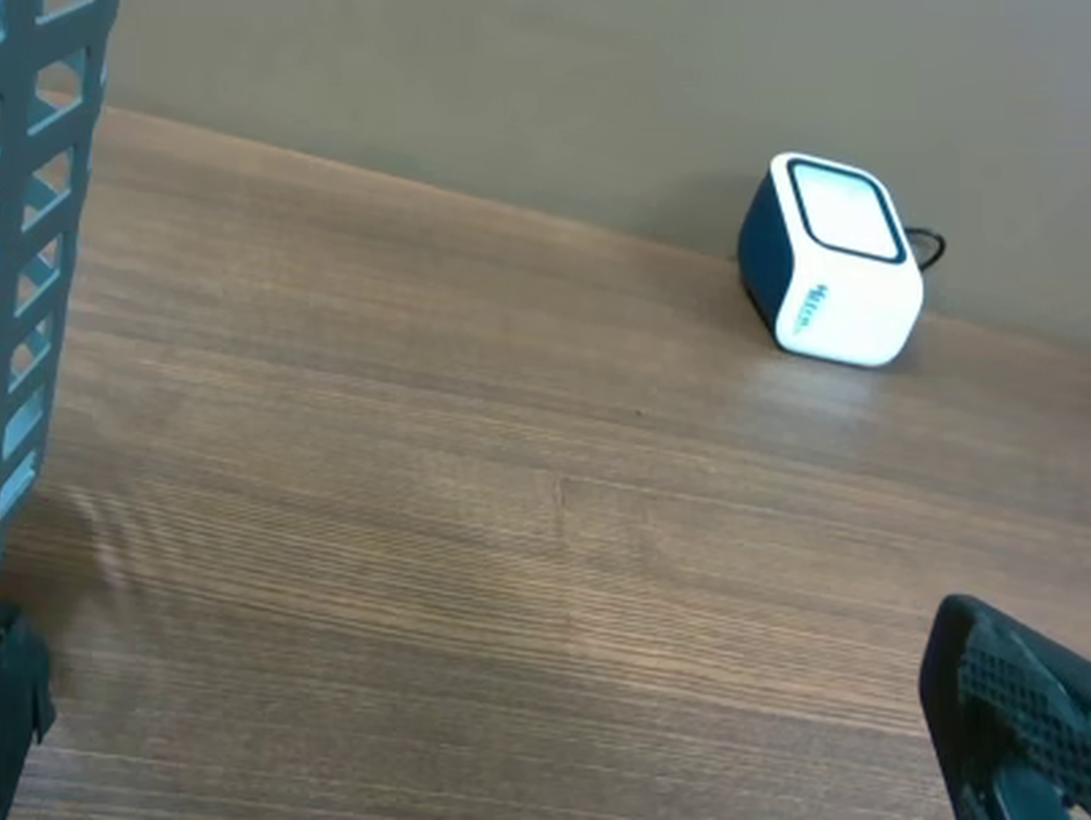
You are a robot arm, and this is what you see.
**Question:** What's the white barcode scanner's width?
**Answer:** 4.5 inches

